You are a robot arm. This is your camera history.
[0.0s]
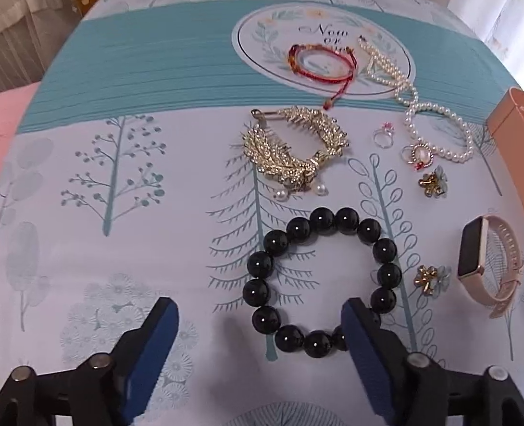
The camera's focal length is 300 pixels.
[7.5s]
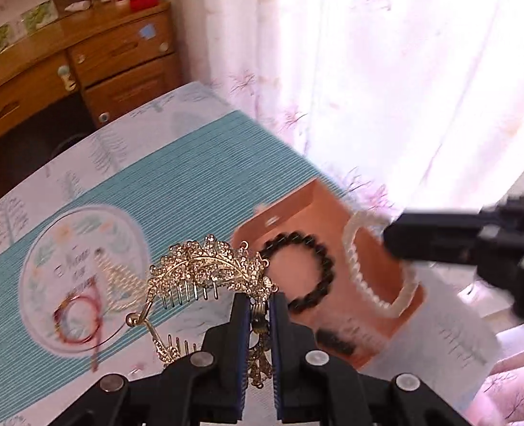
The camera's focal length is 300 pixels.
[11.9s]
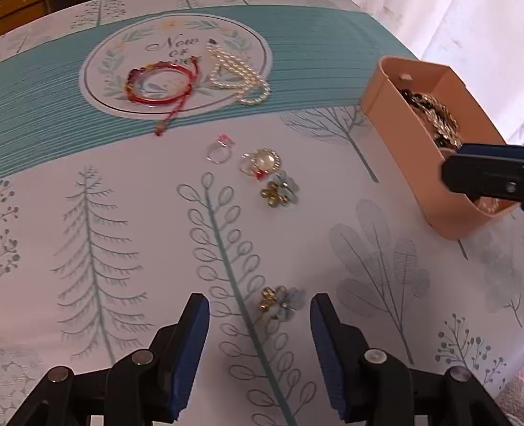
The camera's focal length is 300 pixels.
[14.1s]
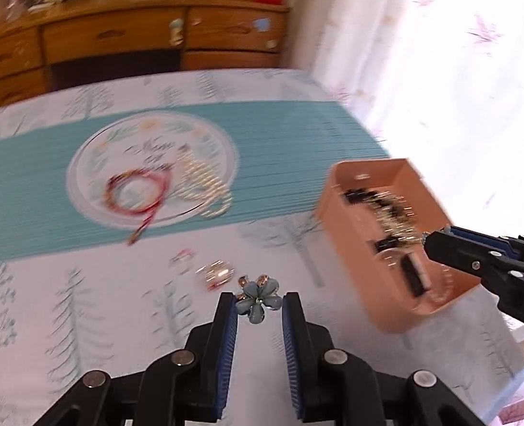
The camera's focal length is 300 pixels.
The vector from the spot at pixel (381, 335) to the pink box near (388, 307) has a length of 3.5 centimetres.
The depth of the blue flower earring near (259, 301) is 12.4 centimetres.
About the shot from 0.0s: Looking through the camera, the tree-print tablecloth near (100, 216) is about 17.8 centimetres away.
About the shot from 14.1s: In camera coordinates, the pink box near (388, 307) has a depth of 21.3 centimetres.
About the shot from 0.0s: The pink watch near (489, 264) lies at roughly 17.0 centimetres from the camera.
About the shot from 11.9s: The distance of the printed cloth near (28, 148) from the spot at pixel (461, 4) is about 59.4 centimetres.
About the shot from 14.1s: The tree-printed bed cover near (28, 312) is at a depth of 18.4 centimetres.
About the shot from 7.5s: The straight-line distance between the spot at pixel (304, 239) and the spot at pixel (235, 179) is 12.5 centimetres.
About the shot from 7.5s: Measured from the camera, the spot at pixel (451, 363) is 24.4 centimetres away.
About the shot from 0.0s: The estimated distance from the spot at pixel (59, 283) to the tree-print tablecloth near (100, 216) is 5.3 centimetres.
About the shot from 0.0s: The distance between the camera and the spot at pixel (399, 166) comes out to 20.4 centimetres.
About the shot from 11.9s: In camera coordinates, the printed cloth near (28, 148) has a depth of 19.4 centimetres.
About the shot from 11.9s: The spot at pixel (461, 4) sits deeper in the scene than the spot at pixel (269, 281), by 12.0 centimetres.
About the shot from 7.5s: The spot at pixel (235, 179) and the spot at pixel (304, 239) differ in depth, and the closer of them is the spot at pixel (304, 239).
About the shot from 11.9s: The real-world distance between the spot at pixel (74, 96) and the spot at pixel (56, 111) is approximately 2.3 centimetres.
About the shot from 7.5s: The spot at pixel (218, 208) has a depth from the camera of 35.7 centimetres.
